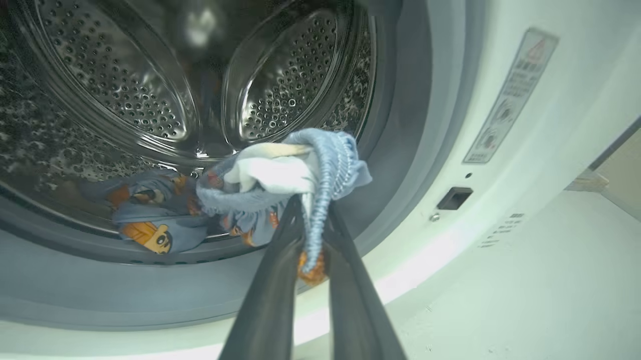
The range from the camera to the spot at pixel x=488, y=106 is 12 cm.
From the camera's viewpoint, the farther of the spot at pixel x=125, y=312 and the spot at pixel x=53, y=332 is the spot at pixel x=125, y=312.
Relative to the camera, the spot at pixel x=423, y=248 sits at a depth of 20 cm.
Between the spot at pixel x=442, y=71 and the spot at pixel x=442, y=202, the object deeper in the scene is the spot at pixel x=442, y=202.
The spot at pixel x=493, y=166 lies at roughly 15 cm from the camera.
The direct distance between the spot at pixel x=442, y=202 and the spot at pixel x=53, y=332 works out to 31 cm.
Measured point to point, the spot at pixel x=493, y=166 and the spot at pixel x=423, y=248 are 9 cm apart.
